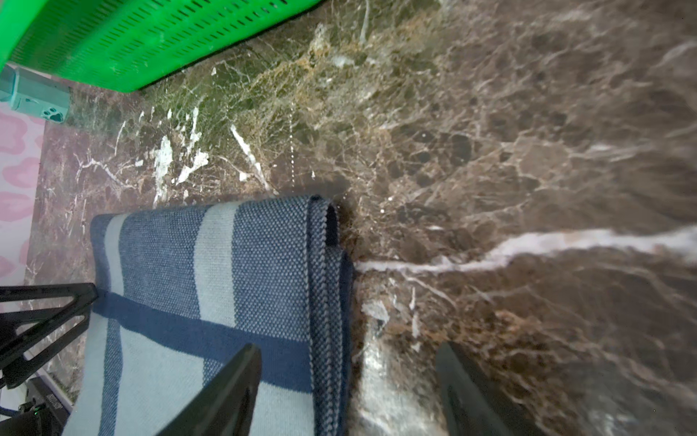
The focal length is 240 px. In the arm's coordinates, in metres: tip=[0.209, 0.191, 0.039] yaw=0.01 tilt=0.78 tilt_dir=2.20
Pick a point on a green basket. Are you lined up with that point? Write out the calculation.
Green basket: pixel (112, 44)
Spot straight below the gripper: (378, 336)
Gap right in the picture ≈ -0.179 m
Gap up in the picture ≈ 0.179 m
Picture right, in the arm's axes = (cos(yaw), sin(yaw)) = (cos(0.01), sin(0.01)) = (1.000, 0.010)
Picture up, in the arm's axes = (-sin(yaw), cos(yaw)) = (-0.010, 1.000)
Move = gap right × picture right + gap up × picture up = -0.179 × (1.000, 0.010) + 0.179 × (-0.010, 1.000) = (-0.181, 0.177) m
Target = tip + move = (0.209, 0.191) + (-0.181, 0.177) = (0.028, 0.368) m
Length of the move = √((-0.181)² + 0.177²) = 0.253 m
Lined up (within 0.02 m)? 0.253 ≥ 0.02, so no
